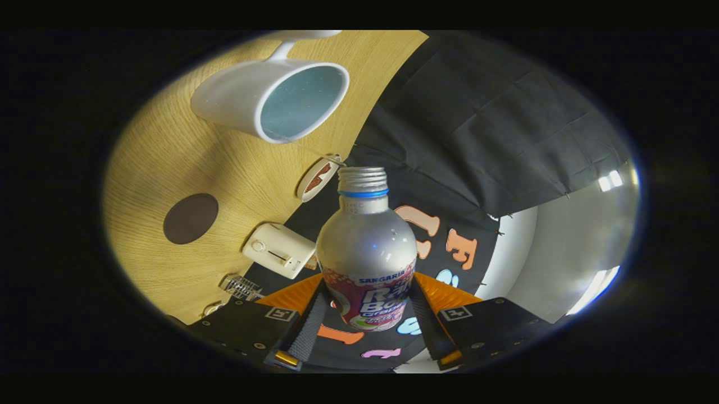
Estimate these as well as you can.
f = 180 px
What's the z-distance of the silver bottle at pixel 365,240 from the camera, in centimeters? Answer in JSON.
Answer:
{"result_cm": 9.3}
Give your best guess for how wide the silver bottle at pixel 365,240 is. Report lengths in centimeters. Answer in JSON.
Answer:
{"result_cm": 5.9}
